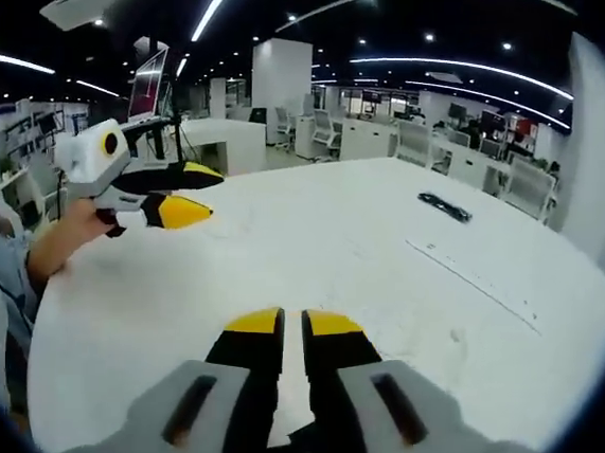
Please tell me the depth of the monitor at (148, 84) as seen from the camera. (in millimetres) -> 504
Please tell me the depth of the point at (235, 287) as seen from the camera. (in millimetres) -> 240
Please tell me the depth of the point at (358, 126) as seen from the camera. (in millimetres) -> 2594
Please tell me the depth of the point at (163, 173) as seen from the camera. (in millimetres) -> 204
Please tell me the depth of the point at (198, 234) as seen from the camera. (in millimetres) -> 327
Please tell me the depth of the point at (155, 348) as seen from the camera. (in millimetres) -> 151
